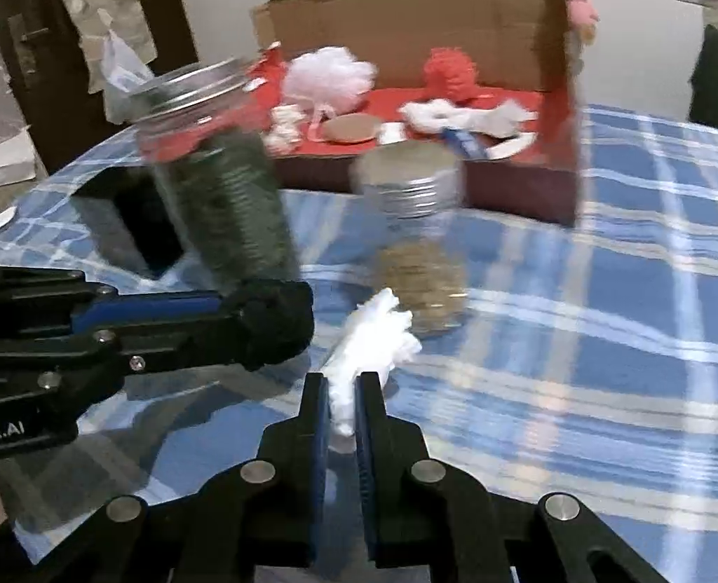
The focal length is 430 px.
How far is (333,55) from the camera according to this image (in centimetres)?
38.1

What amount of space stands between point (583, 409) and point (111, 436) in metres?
0.209

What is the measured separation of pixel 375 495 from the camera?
0.076m

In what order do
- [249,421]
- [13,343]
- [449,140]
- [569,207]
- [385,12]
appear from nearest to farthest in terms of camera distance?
[13,343], [249,421], [569,207], [449,140], [385,12]

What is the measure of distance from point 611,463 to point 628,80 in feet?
4.157

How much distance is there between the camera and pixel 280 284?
0.523 ft

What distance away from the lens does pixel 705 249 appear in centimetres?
19.7

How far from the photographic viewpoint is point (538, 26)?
1.168ft

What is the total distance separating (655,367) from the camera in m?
0.150

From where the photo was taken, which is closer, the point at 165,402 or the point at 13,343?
the point at 13,343

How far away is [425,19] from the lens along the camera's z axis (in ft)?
1.319

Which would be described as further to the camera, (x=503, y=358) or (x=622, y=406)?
(x=503, y=358)

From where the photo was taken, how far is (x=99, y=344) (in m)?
0.109

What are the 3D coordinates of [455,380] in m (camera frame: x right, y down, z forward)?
(0.040, 0.037, 0.174)

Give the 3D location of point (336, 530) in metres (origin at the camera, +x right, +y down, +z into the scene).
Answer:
(-0.007, 0.083, 0.133)

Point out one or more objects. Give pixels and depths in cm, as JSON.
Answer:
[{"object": "red puff", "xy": [449, 71], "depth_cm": 36.1}, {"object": "pink puff", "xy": [330, 71], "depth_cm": 38.0}, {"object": "blue plaid cloth", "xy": [657, 320], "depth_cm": 17.1}, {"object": "white tuft", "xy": [369, 341], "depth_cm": 14.0}]

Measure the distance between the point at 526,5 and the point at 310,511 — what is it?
1.528 ft

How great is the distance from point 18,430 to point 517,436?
0.528 ft
